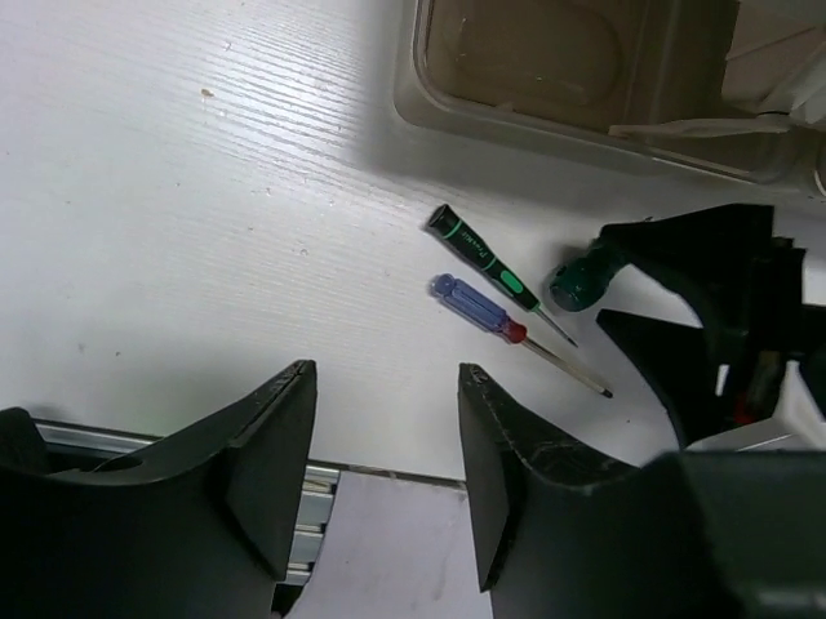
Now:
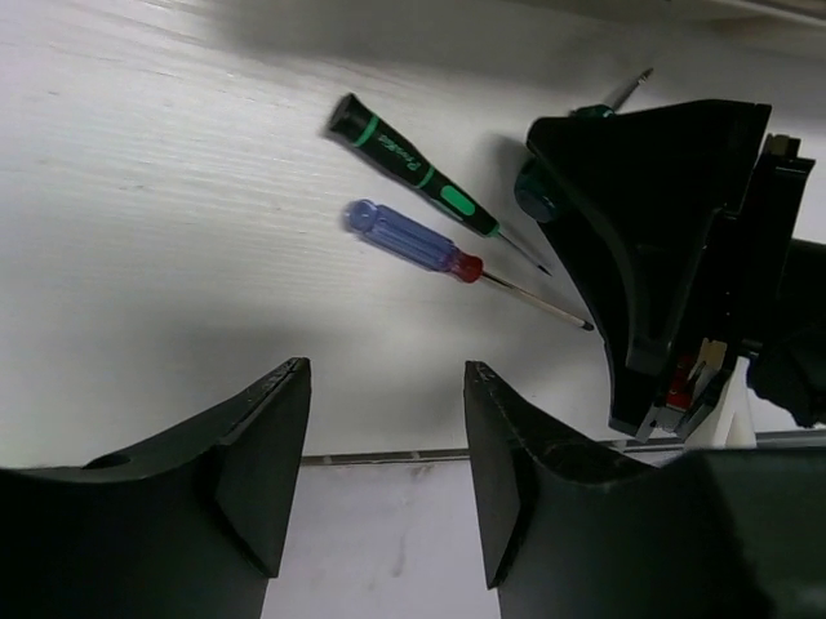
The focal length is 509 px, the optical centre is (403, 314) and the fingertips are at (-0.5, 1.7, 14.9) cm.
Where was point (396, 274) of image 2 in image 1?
[461, 332]
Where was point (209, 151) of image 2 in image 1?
[350, 232]
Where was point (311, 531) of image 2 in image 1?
[373, 539]
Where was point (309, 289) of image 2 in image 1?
[398, 334]
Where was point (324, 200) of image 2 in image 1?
[419, 272]
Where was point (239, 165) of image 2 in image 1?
[367, 243]
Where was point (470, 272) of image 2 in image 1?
[516, 335]
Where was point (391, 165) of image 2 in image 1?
[467, 253]
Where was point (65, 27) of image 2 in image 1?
[282, 154]
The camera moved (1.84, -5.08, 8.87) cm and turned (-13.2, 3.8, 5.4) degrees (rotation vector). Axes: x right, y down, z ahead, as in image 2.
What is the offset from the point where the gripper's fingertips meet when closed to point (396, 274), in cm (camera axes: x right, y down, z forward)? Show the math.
Match in image 1: (461, 332)
Lens distortion: small
Corrected for the turn = (461, 332) rotated by (13.2, -3.8, -5.4) degrees = (424, 210)
Parallax in y = 210 − 274 = -64 px
Pixels from centre = 210 − 314 = -104 px
Depth = (focal length × move down − pixels from centre × move ahead) ÷ parallax = (509 × (-5.08) − (-104) × 8.87) ÷ (-64) = (-2585.72 − (-922.48)) ÷ (-64) = -1663.24 ÷ (-64) = 26.0 cm
Right of the camera = (x − centre x) × depth ÷ focal length = (396 − 403) × 26.0 ÷ 509 = -0.4 cm
Down from the camera = (y − centre y) × depth ÷ focal length = (274 − 314) × 26.0 ÷ 509 = -2.0 cm
Offset = (right, down, depth) − fingertips = (-0.4, -2.0, 26.0) − (-0.5, 1.7, 14.9) = (0.1, -3.7, 11.1) cm
Would the fingertips close on that exact spot? no
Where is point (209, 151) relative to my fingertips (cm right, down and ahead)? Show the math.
Match in image 1: (350, 232)
Lens distortion: small
Corrected for the turn = (350, 232) rotated by (13.2, -3.8, -5.4) degrees = (297, 111)
Parallax in x = 297 − 209 = 88 px
Pixels from centre = 297 − 403 = -106 px
Depth = (focal length × move right − pixels from centre × move ahead) ÷ parallax = (509 × 1.84 − (-106) × 8.87) ÷ 88 = (936.56 − (-940.22)) ÷ 88 = 1876.78 ÷ 88 = 21.3 cm
Right of the camera = (x − centre x) × depth ÷ focal length = (209 − 403) × 21.3 ÷ 509 = -8.1 cm
Down from the camera = (y − centre y) × depth ÷ focal length = (151 − 314) × 21.3 ÷ 509 = -6.8 cm
Offset = (right, down, depth) − fingertips = (-8.1, -6.8, 21.3) − (-0.5, 1.7, 14.9) = (-7.6, -8.5, 6.4) cm
Would the fingertips close on that exact spot? no
